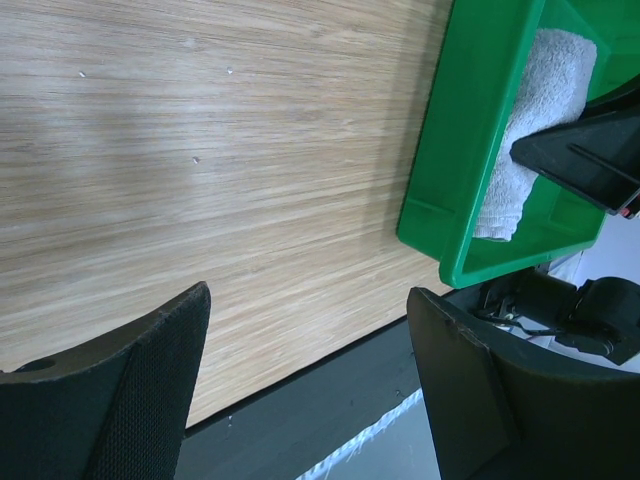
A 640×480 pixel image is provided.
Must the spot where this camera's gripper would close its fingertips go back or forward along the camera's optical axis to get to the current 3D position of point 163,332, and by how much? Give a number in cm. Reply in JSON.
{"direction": "back", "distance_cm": 5.1}

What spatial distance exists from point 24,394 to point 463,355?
0.08 m

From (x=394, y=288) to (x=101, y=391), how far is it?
0.916 ft

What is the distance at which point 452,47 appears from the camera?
0.820ft

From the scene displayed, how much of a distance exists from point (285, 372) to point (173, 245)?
133mm

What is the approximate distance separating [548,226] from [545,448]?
0.49 metres

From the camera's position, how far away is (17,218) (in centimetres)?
14.0

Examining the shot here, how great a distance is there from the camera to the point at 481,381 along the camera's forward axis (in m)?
0.08

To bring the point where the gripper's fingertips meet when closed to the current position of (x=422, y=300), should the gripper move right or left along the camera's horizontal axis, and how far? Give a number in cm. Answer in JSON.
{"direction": "right", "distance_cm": 3.6}

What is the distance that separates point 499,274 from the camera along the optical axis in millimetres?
313

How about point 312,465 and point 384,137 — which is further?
point 312,465

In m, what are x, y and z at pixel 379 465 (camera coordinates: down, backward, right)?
(0.244, -0.426, 0.064)

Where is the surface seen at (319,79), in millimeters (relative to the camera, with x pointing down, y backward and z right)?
(-86, -206, -1)

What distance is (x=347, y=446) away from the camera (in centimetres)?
36.3

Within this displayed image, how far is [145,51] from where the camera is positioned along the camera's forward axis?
0.486ft

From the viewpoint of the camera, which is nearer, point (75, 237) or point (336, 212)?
point (75, 237)

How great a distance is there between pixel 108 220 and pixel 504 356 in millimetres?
153

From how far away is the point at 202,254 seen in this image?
0.642 ft

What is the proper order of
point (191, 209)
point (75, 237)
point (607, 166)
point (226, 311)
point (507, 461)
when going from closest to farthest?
point (507, 461) < point (75, 237) < point (191, 209) < point (226, 311) < point (607, 166)

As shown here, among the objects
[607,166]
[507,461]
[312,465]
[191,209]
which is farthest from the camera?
[312,465]

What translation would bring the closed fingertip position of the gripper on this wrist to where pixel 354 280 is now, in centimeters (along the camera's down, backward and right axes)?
(1.0, -13.9, 2.8)

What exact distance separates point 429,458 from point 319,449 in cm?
27.8

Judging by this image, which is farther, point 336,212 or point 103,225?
point 336,212

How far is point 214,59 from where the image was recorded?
0.17 m

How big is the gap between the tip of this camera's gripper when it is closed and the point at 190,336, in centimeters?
4.8

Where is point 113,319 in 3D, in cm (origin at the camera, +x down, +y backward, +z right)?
(3.5, -17.6, -9.4)

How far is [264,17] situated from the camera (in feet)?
0.57
